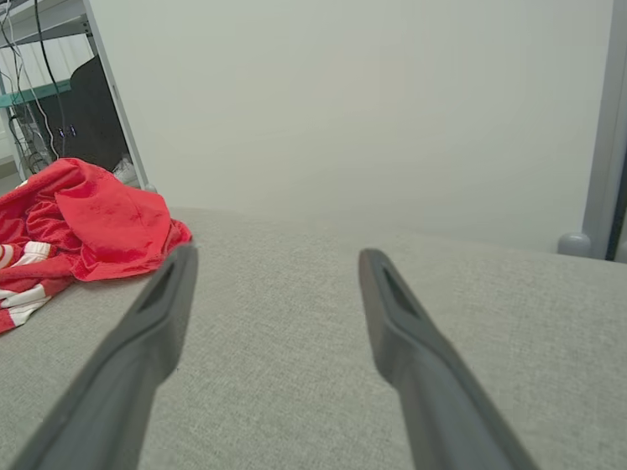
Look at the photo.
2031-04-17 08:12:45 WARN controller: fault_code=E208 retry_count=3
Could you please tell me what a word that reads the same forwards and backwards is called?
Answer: A palindrome.
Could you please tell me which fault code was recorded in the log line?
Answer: The recorded fault code is E208.
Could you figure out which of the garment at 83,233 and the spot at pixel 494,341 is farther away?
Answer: The garment at 83,233.
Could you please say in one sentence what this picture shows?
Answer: Two grey gripper fingers reach over a grey textured surface, with a crumpled red and white cloth on the left and a plain pale panel behind.
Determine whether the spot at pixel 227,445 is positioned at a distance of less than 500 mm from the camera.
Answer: Yep.
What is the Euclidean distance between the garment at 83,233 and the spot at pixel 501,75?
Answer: Approximately 534 mm.
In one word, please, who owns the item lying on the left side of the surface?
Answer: Unknown.
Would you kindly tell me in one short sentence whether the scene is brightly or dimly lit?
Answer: The scene is evenly and fairly brightly lit.
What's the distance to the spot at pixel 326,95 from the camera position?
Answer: Approximately 688 mm.
